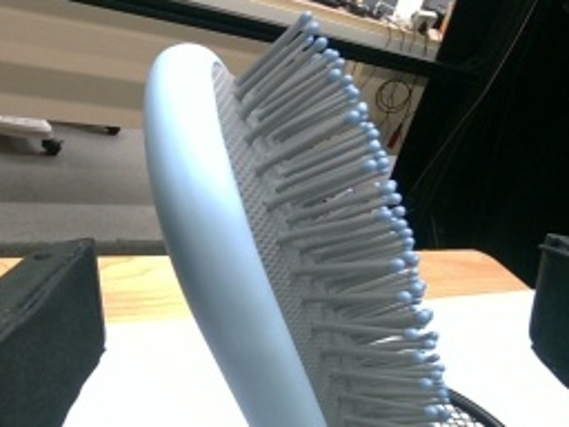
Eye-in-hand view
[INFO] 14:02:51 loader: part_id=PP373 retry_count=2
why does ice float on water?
Ice is less dense than liquid water because water expands as it freezes.
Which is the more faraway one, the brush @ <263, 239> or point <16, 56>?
point <16, 56>
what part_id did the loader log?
The loader logged part_id PP373.
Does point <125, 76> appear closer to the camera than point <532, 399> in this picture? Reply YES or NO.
NO
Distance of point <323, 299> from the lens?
3.2 inches
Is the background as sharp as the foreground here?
No, the background is softer and the whole image is fairly low resolution.
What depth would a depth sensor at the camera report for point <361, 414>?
3.5 inches
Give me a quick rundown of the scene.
A light blue hairbrush with grey bristles stands out in the middle, with dark gripper fingers at the left and right edges. Below and behind it are a white surface and a strip of light wood. Further back there's a grey floor and a bench with assorted items and cables.
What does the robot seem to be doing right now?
Probably reaching to grasp a hairbrush.
